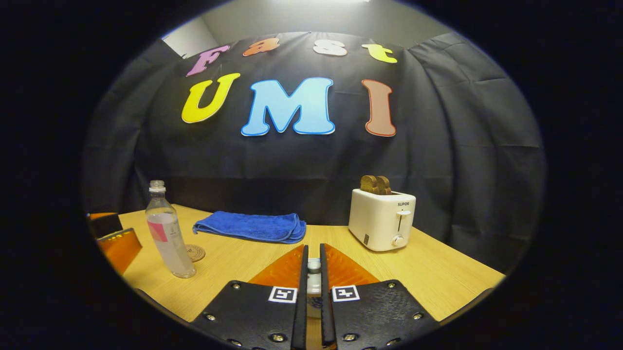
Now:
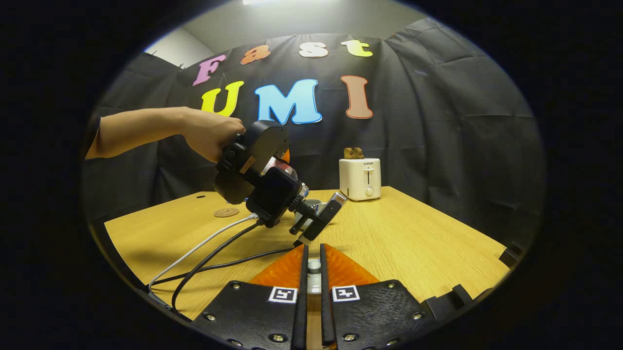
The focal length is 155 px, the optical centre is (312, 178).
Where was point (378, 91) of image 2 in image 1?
[402, 104]
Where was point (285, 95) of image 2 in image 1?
[289, 94]
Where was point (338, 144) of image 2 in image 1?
[350, 166]
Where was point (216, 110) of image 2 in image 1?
[201, 105]
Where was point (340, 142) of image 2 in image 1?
[353, 164]
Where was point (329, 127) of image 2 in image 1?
[341, 143]
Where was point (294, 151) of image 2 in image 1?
[292, 172]
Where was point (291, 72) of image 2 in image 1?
[301, 68]
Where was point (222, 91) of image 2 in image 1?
[213, 83]
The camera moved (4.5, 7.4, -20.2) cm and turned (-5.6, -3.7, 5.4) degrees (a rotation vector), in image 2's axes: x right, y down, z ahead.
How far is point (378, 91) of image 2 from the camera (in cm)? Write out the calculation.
Same point in image 1: (402, 104)
Lens distortion: too large to triangulate
Depth ≈ 68.9 cm
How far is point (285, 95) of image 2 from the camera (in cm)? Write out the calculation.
Same point in image 1: (289, 94)
Lens distortion: too large to triangulate
Depth ≈ 70.4 cm
